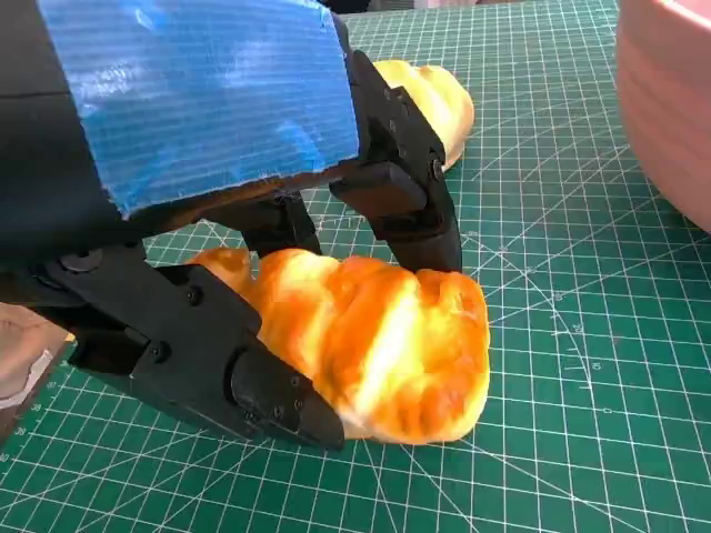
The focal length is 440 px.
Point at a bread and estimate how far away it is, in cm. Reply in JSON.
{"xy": [389, 339], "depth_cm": 11.2}
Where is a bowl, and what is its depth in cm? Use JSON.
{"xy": [662, 33], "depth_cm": 12.1}
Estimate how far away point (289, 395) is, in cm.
9.5
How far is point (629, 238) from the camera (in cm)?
18.7
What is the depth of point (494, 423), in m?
0.15
